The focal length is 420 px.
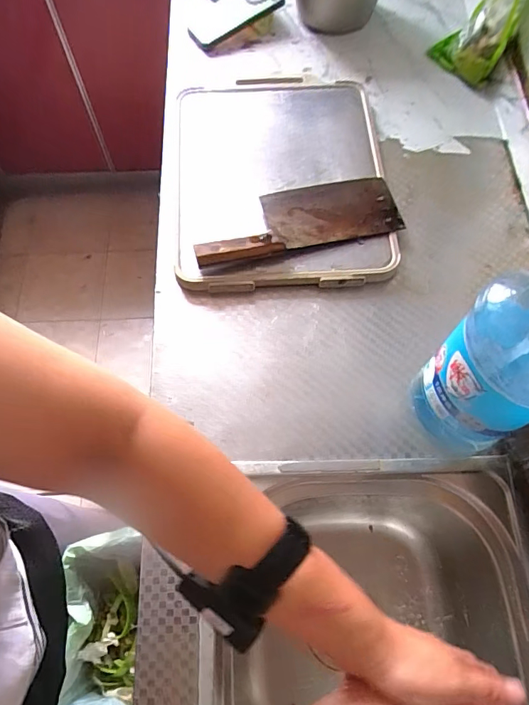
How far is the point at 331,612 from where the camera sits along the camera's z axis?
9.39 inches

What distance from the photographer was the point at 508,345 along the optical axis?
0.378m

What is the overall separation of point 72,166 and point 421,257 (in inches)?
54.53

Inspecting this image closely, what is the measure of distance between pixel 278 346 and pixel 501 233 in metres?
0.349

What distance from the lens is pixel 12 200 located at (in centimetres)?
146.0

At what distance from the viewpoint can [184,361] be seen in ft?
1.775

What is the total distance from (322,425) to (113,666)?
0.428 meters

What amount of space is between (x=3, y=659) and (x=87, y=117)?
1.482 m

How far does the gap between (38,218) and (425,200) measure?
50.82 inches

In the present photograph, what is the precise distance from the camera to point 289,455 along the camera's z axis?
47.9 cm

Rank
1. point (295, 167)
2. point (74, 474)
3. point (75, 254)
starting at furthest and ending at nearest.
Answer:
point (75, 254)
point (295, 167)
point (74, 474)

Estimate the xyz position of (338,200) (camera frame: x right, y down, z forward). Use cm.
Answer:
(10.3, -19.7, 62.8)

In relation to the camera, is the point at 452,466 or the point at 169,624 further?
the point at 452,466

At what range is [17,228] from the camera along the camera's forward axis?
144.8 centimetres

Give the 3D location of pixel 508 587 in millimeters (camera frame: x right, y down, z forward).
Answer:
(270, 263, 422)

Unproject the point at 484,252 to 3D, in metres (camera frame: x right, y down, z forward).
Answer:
(0.298, -0.124, 0.603)

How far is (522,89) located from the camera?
2.186 ft

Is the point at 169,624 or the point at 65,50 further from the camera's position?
the point at 65,50

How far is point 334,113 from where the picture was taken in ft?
2.304

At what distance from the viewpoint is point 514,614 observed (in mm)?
410

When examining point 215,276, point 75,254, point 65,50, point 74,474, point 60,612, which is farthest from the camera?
point 75,254

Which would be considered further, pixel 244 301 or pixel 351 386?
pixel 244 301

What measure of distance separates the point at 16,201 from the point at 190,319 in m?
1.202
